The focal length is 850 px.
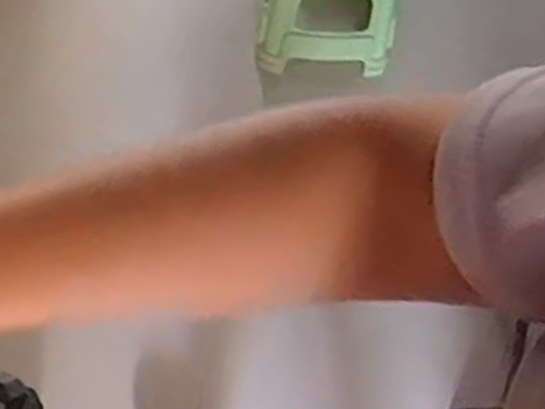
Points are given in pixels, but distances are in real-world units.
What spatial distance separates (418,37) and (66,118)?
0.928 metres

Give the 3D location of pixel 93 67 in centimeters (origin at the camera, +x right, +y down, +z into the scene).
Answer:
(-47.4, -36.5, 221.2)

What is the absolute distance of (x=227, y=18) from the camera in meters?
2.363

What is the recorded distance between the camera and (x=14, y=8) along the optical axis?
2058 millimetres

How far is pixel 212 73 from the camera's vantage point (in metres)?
2.394

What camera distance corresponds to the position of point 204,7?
232.5cm

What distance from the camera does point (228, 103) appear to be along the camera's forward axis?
2430 millimetres

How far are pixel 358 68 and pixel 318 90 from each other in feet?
0.343

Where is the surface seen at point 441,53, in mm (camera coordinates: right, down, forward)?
(401, -363, 2064)

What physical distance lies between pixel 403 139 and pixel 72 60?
191.4 cm

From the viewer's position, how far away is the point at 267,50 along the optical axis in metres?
1.799

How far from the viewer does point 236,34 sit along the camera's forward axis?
7.818 ft

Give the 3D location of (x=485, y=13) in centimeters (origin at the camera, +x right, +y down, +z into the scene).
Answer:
(49.2, -44.7, 201.9)

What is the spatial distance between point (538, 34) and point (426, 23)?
289 millimetres

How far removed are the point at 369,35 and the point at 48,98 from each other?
2.962 ft

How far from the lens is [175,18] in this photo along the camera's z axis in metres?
2.287

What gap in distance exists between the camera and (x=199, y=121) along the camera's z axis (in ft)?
7.824

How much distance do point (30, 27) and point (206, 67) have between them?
51.5cm
